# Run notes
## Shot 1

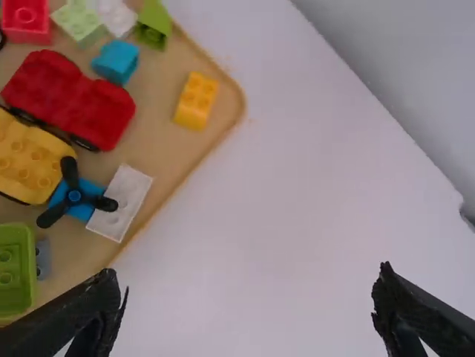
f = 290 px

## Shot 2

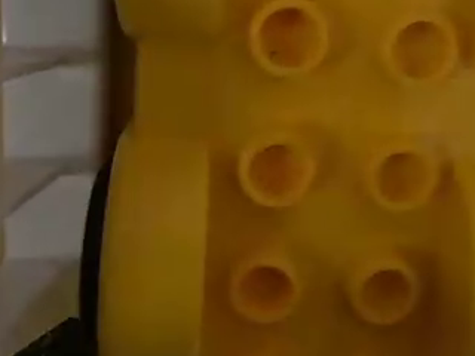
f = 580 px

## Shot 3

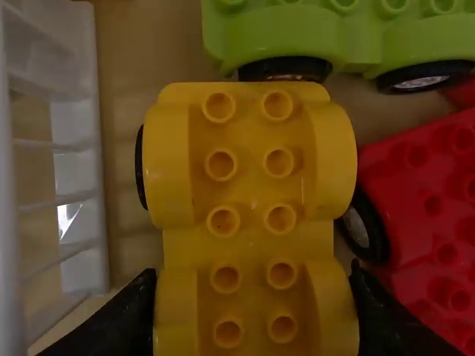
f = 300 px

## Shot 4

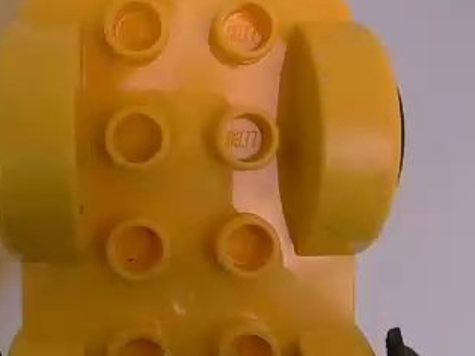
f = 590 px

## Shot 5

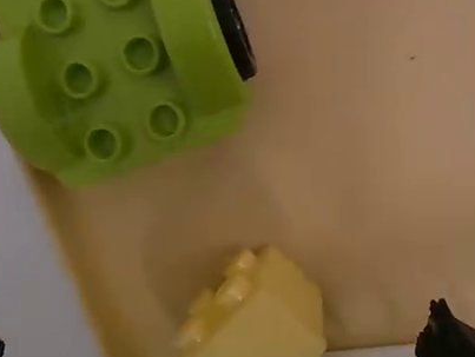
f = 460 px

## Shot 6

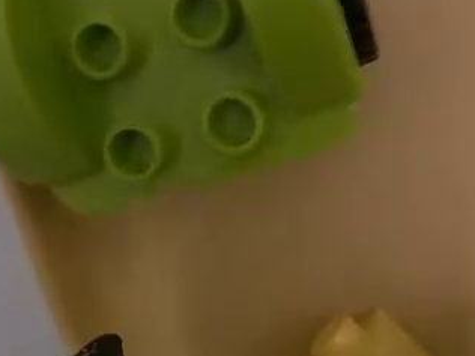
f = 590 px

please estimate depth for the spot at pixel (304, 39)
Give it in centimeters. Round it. 8 centimetres
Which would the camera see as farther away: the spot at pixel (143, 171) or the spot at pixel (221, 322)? the spot at pixel (221, 322)
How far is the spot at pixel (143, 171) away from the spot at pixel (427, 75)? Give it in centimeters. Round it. 5 centimetres
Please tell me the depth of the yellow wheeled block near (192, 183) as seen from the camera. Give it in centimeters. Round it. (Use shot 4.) 9 centimetres
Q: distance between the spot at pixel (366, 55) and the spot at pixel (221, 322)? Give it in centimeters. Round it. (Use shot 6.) 6 centimetres
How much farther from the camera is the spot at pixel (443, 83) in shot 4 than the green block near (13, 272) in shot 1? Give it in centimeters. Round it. 11 centimetres
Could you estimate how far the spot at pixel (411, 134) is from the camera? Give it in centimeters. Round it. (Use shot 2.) 7 centimetres
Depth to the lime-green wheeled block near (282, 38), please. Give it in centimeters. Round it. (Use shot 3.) 8 centimetres
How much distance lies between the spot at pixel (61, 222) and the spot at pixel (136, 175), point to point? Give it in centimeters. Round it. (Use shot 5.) 3 centimetres
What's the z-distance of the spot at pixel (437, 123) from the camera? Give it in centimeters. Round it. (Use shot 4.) 32 centimetres
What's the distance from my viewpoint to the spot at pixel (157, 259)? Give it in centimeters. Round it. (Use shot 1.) 28 centimetres
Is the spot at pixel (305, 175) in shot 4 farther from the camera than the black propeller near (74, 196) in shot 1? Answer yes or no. no
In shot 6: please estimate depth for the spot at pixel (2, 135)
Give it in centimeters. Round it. 9 centimetres
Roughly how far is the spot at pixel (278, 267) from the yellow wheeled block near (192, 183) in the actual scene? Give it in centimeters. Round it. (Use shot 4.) 2 centimetres
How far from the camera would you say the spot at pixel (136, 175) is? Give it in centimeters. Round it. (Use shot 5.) 13 centimetres
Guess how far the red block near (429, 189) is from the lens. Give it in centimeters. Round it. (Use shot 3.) 9 centimetres
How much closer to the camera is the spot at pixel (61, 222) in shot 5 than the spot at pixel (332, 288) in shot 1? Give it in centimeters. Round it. 20 centimetres
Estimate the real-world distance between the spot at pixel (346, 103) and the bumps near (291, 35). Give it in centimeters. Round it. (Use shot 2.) 1 centimetre
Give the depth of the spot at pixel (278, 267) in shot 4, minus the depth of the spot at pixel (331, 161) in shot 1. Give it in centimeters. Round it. -28 centimetres
